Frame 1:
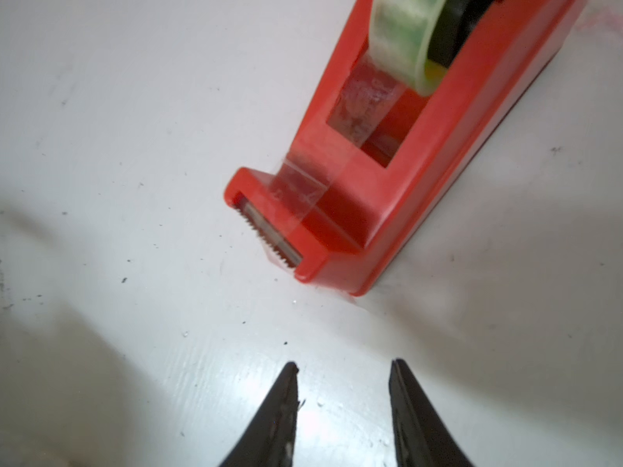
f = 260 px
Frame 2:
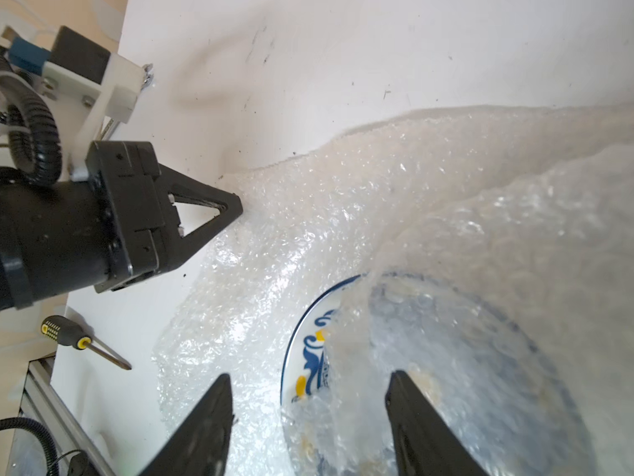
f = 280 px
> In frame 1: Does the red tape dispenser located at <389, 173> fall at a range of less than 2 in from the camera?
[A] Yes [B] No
[B]
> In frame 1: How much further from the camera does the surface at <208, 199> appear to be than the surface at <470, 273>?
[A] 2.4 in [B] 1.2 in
[A]
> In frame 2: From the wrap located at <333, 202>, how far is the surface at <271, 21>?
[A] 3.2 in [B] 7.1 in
[B]
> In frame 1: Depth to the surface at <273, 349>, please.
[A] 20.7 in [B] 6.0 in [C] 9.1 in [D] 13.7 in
[B]
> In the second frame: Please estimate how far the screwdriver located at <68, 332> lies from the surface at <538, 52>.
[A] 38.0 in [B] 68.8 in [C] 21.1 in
[C]
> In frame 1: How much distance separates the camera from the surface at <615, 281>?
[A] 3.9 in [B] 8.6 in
[A]
